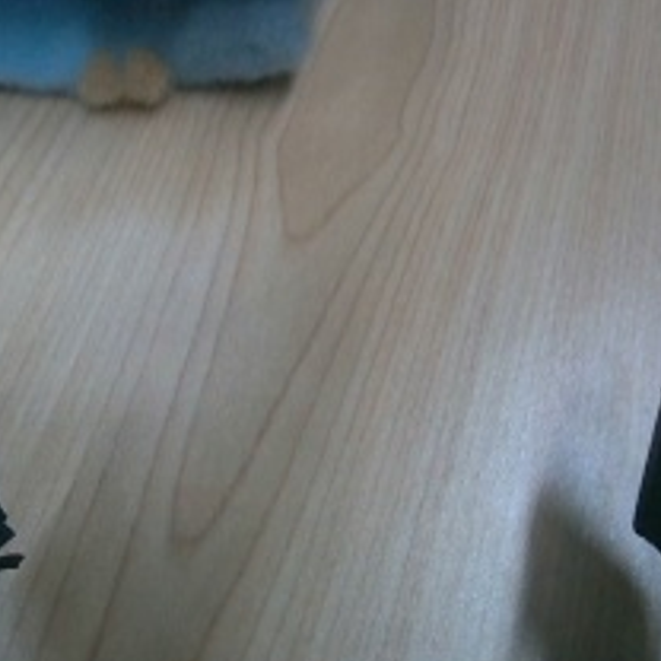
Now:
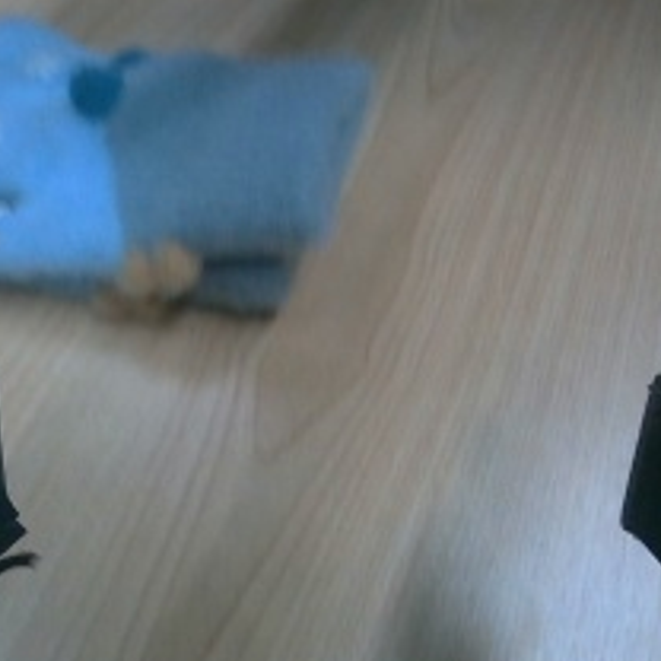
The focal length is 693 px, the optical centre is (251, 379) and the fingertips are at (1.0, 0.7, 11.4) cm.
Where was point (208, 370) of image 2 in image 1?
[218, 161]
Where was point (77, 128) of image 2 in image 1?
out of view
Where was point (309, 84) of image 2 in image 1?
out of view
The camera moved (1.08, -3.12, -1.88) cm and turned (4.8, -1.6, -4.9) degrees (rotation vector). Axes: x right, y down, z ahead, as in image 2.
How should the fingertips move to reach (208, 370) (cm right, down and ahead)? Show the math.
In image 1: (218, 161)
Lens distortion: small
With the camera's turn undone = (218, 161) rotated by (-4.8, 1.6, 4.9) degrees = (254, 222)
Disparity in y = 222 − 370 = -148 px
Pixels from centre = 222 − 379 = -157 px
Depth = (focal length × move down − pixels from centre × move ahead) / disparity = (693 × (-3.12) − (-157) × (-1.88)) / (-148) = (-2162.16 − 295.16) / (-148) = -2457.32 / (-148) = 16.6 cm
Right of the camera = (x − centre x) × depth / focal length = (208 − 251) × 16.6 / 693 = -1.0 cm
Down from the camera = (y − centre y) × depth / focal length = (370 − 379) × 16.6 / 693 = -0.2 cm
From the fingertips = (right, down, depth) − fingertips = (-1.0, -0.2, 16.6) − (1.0, 0.7, 11.4) = (-2.0, -0.9, 5.2) cm
Between the fingers? no
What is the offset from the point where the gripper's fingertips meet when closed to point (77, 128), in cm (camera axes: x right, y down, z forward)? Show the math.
In image 1: out of view, so can't triangulate
Depth ≈ 16.7 cm
Right of the camera = (x − centre x) × depth / focal length = (77 − 251) × 16.7 / 693 = -4.2 cm
Down from the camera = (y − centre y) × depth / focal length = (128 − 379) × 16.7 / 693 = -6.0 cm
From the fingertips = (right, down, depth) − fingertips = (-4.2, -6.0, 16.7) − (1.0, 0.7, 11.4) = (-5.2, -6.7, 5.3) cm
Between the fingers? no
